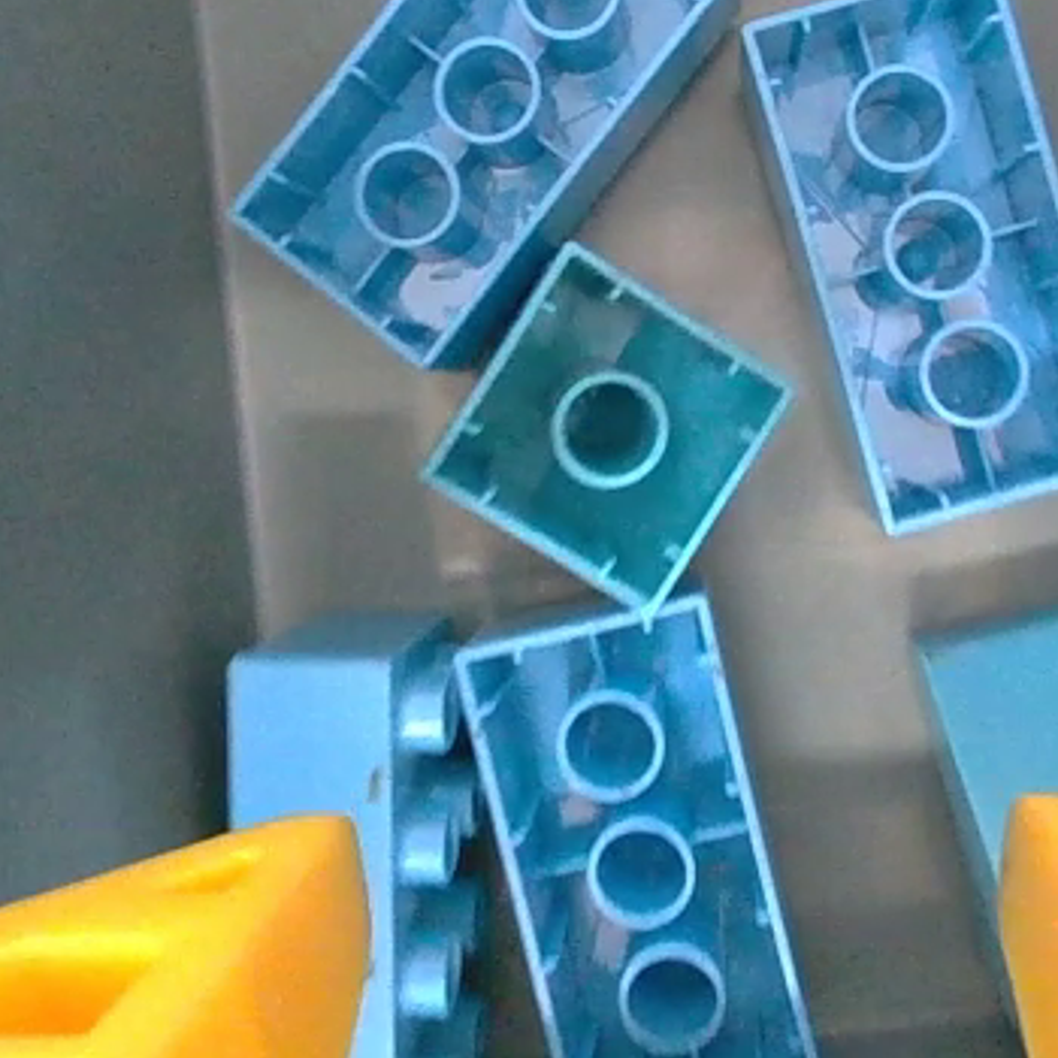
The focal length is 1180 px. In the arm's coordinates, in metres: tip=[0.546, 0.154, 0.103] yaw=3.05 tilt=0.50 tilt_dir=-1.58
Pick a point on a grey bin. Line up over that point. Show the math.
Grey bin: pixel (1, 140)
Where the gripper would land: (700, 716)
Offset right in the picture ~ -0.067 m
Offset up in the picture ~ 0.065 m
Picture right, in the arm's axes = (cos(yaw), sin(yaw)) = (cos(3.05), sin(3.05)) = (-0.996, 0.091)
Picture up, in the arm's axes = (-sin(yaw), cos(yaw)) = (-0.091, -0.996)
Move = offset right * picture right + offset up * picture up = -0.067 * (-0.996, 0.091) + 0.065 * (-0.091, -0.996) = (0.061, -0.071) m
Goal = tip + move = (0.546, 0.154) + (0.061, -0.071) = (0.607, 0.083) m
Distance to move = sqrt(0.061**2 + (-0.071)**2) = 0.094 m
Lined up already (within 0.02 m)? 0.094 >= 0.02, so no
